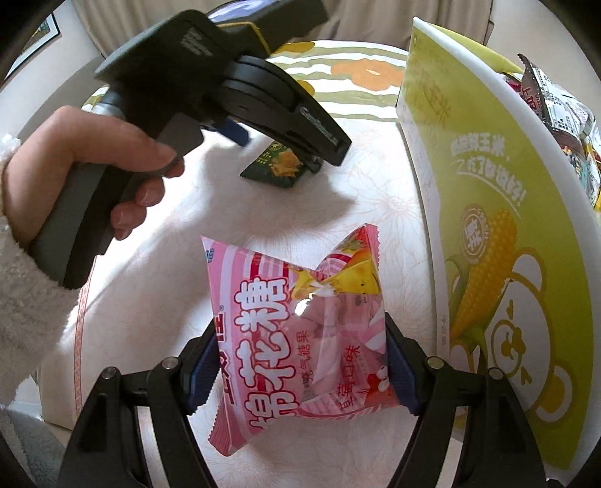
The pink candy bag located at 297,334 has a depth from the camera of 3.2 inches.
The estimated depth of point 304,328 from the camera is 3.2 inches.
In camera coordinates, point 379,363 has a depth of 3.3 inches.
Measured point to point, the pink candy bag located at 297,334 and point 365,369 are 1.3 inches apart.
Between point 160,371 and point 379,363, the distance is 3.4 inches.
